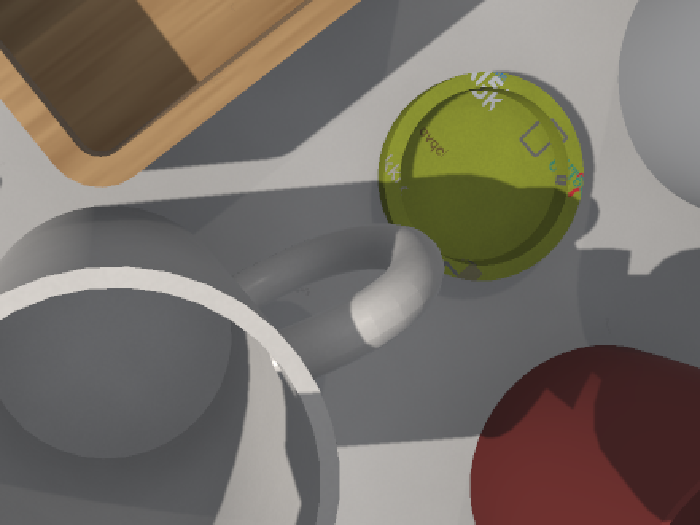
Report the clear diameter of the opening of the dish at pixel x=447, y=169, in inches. Approx. 1.8 in.
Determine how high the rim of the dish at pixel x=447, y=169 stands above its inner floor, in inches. Approx. 0.3 in.
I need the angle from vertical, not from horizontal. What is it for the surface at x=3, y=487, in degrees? Approx. 0 deg.
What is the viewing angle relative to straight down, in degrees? Approx. 16 deg.
